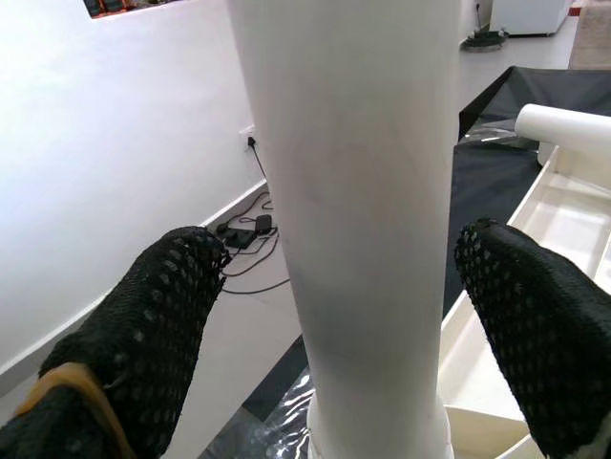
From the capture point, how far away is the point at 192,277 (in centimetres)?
8.2

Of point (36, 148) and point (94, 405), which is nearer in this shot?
point (94, 405)

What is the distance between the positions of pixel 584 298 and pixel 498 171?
1.057 ft

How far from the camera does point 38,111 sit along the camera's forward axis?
0.932 m

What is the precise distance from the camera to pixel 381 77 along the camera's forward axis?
0.190 feet

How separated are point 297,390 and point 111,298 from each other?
155mm

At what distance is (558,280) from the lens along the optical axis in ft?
0.222

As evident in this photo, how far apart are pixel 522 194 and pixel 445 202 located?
0.291 meters

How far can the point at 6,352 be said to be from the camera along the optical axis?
1045mm

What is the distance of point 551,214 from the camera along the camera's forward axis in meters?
0.299

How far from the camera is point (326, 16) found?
0.175ft

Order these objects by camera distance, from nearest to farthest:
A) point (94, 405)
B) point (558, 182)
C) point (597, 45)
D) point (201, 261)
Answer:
1. point (94, 405)
2. point (201, 261)
3. point (558, 182)
4. point (597, 45)

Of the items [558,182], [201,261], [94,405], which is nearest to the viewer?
[94,405]

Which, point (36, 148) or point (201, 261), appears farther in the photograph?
point (36, 148)

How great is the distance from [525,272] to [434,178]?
0.025 meters

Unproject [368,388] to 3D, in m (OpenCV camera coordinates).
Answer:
(0.015, 0.041, 0.096)

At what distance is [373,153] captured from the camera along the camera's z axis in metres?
0.064

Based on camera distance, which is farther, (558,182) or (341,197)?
(558,182)

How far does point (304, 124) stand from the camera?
0.208ft

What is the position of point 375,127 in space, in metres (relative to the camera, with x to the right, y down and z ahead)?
(0.011, -0.015, 0.062)

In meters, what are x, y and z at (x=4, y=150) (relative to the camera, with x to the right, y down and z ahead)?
(-0.710, -0.172, 0.905)

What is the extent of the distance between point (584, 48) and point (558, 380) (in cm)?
104.8

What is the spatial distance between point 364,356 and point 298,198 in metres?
0.041
